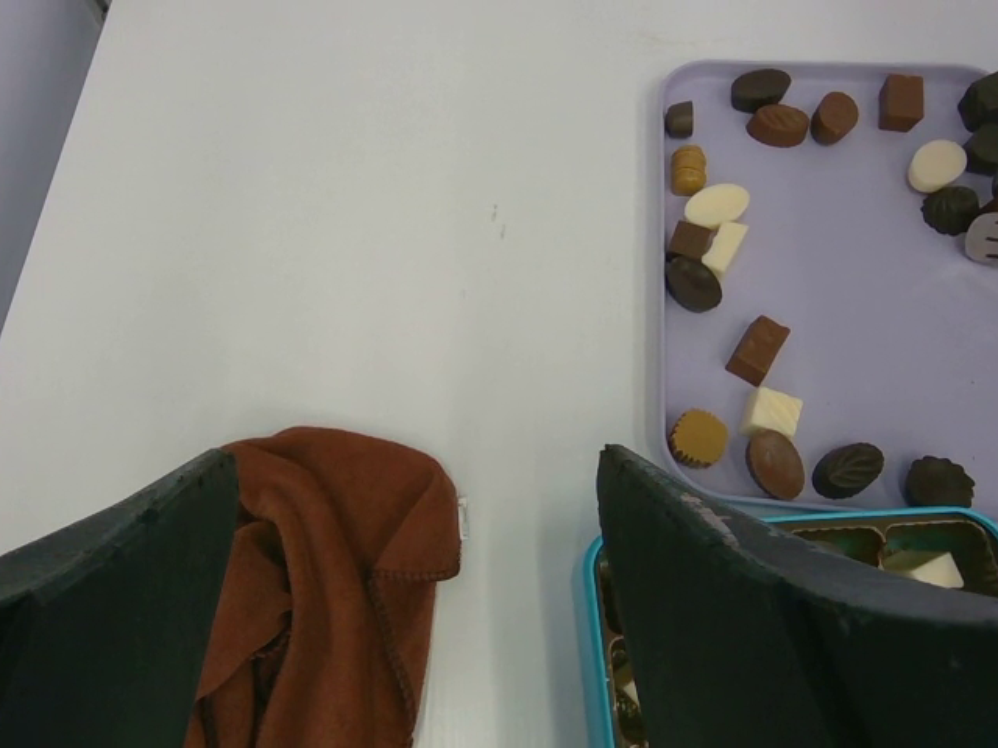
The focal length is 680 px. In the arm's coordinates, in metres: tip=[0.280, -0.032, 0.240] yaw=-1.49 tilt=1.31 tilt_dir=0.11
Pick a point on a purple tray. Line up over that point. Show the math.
Purple tray: pixel (925, 362)
Where the gripper would land: (465, 588)
Error right in the picture ≈ 0.262 m
Error up in the picture ≈ 0.114 m
Picture right, in the arm's axes = (cos(yaw), sin(yaw)) = (cos(-1.49), sin(-1.49)) = (0.081, -0.997)
Picture up, in the arm's axes = (-sin(yaw), cos(yaw)) = (0.997, 0.081)
Move = error right · picture right + error up · picture up = 0.262 · (0.081, -0.997) + 0.114 · (0.997, 0.081) = (0.135, -0.252) m
New position = tip + move = (0.280, -0.032) + (0.135, -0.252) = (0.415, -0.284) m
Distance to move = √(0.135² + (-0.252)²) = 0.286 m
Lined up before moving (within 0.02 m)? 0.286 ≥ 0.02, so no
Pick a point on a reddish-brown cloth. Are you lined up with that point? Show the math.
Reddish-brown cloth: pixel (346, 536)
Where the gripper would land: (465, 588)
Error right in the picture ≈ -0.062 m
Error up in the picture ≈ 0.027 m
Picture right, in the arm's axes = (cos(yaw), sin(yaw)) = (cos(-1.49), sin(-1.49)) = (0.081, -0.997)
Picture up, in the arm's axes = (-sin(yaw), cos(yaw)) = (0.997, 0.081)
Move = error right · picture right + error up · picture up = -0.062 · (0.081, -0.997) + 0.027 · (0.997, 0.081) = (0.022, 0.064) m
New position = tip + move = (0.280, -0.032) + (0.022, 0.064) = (0.302, 0.032) m
Distance to move = √(0.022² + 0.064²) = 0.068 m
Lined up (within 0.02 m)? 0.068 ≥ 0.02, so no
